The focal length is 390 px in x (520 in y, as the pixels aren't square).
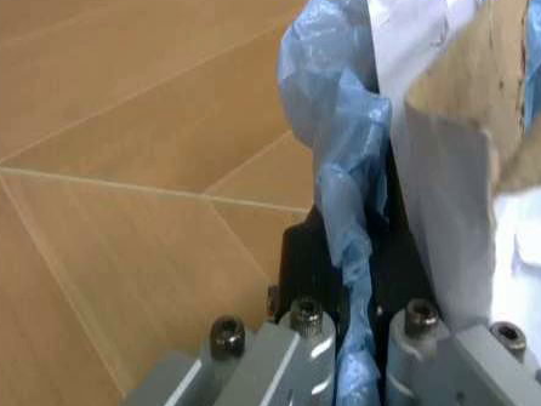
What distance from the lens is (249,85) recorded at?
51.9 cm

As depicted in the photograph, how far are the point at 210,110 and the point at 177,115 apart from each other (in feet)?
0.127

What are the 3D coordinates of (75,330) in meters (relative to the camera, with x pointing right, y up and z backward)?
(-0.162, -0.080, -0.340)

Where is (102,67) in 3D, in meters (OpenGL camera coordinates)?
(-0.204, 0.125, -0.502)

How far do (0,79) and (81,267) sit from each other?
0.734 feet

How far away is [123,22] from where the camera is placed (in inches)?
21.70

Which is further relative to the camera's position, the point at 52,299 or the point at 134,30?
the point at 134,30

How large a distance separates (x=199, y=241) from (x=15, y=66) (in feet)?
0.936

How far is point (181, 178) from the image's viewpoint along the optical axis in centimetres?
43.0

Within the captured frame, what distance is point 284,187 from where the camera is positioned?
1.445 feet

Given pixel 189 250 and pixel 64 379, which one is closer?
pixel 64 379

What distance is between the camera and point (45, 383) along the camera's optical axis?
31.9 cm

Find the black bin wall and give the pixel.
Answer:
[325,263]

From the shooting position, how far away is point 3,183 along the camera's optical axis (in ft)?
1.322

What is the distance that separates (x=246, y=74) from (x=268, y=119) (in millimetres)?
69

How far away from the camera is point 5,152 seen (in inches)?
16.61

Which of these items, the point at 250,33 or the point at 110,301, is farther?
the point at 250,33

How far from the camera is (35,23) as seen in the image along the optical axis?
526 millimetres
